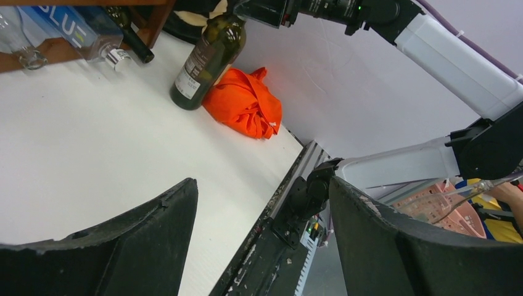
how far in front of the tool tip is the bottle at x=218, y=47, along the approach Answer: 14.2 inches along the approach axis.
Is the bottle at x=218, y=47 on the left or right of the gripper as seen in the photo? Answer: Easy: left.
